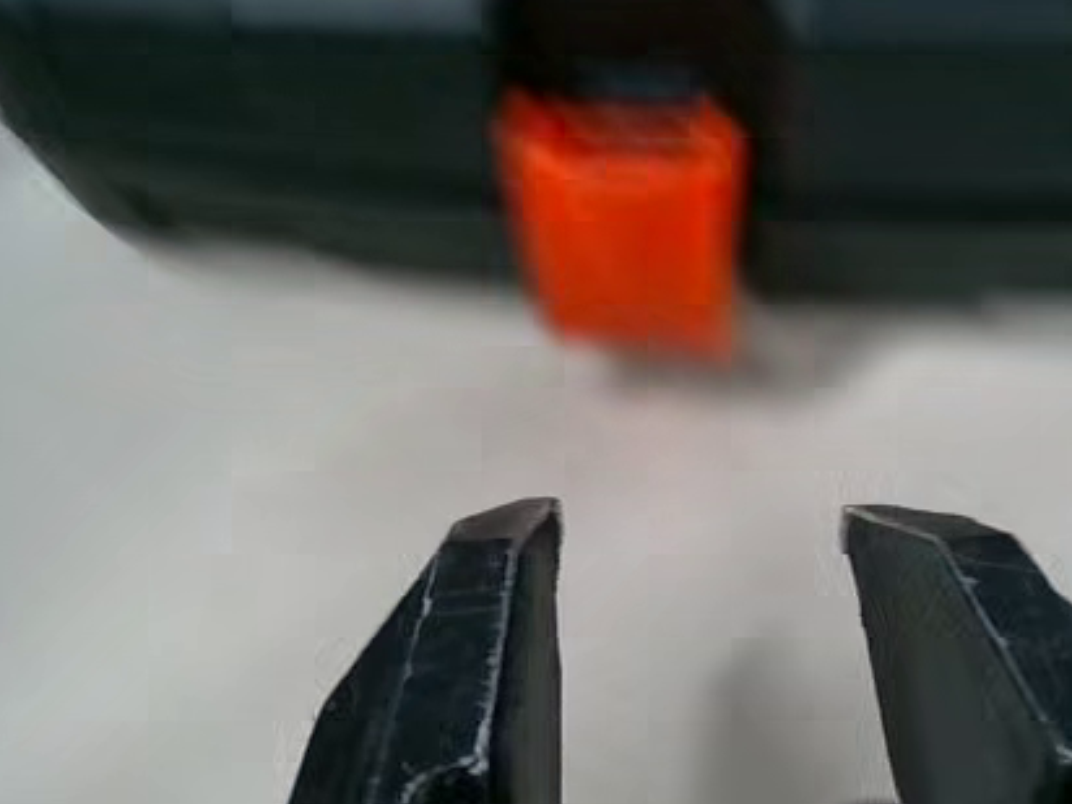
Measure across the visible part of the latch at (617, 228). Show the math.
Physical size ≈ 3.5 cm
Edge pixels: (613, 349), (623, 99)
Apparent size = √((623 − 613)² + (349 − 99)²) = 250 px
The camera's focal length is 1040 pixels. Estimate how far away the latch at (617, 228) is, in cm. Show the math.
Depth = focal length × physical size ÷ apparent size = 1040 × 3.5 ÷ 250 = 14.6 cm
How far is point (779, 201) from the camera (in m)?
0.152
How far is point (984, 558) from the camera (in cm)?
8.1
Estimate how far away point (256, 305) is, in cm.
17.1
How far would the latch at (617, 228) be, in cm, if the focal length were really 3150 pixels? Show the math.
Depth = focal length × physical size ÷ apparent size = 3150 × 3.5 ÷ 250 = 44.1 cm
